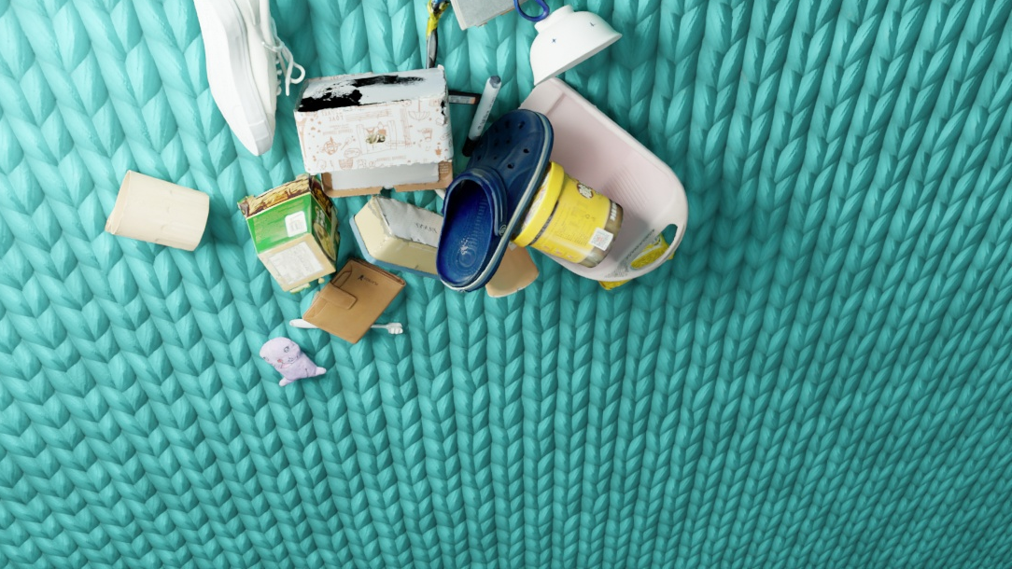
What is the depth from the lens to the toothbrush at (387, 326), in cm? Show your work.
Opposite edges: (289, 324), (403, 329)
Actual size across the view ≈ 17.9 cm
Size in the image = √((403 - 289)² + (329 - 324)²) = 114 px
Focal length ≈ 860 px
Distance = focal length · actual size / size in the image = 860 · 17.9 / 114 = 135.0 cm
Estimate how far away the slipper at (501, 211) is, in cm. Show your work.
Opposite edges: (532, 111), (445, 285)
Actual size across the view ≈ 24.9 cm
Size in the image = √((532 - 445)² + (285 - 111)²) = 195 px
Distance = focal length · actual size / size in the image = 860 · 24.9 / 195 = 109.8 cm
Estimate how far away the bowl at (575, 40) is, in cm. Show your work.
Opposite edges: (533, 83), (620, 33)
Actual size across the view ≈ 12.1 cm
Size in the image = √((620 - 533)² + (83 - 33)²) = 100 px
Distance = focal length · actual size / size in the image = 860 · 12.1 / 100 = 104.1 cm
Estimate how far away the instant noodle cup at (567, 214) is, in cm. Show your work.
Opposite edges: (532, 202), (613, 241)
Actual size across the view ≈ 11.8 cm
Size in the image = √((613 - 532)² + (241 - 202)²) = 90 px
Distance = focal length · actual size / size in the image = 860 · 11.8 / 90 = 112.8 cm
